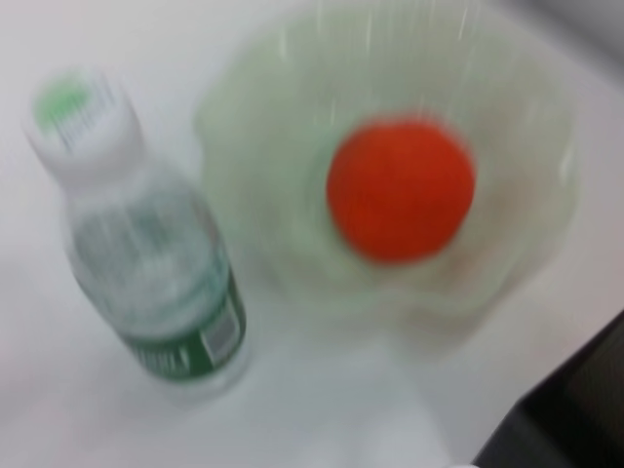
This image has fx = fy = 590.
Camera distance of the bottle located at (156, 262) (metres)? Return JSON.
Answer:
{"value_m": 0.224}
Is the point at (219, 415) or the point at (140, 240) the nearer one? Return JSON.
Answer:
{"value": "point at (140, 240)"}
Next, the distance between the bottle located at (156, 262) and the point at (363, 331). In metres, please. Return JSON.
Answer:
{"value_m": 0.143}
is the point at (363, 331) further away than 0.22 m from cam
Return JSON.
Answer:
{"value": true}
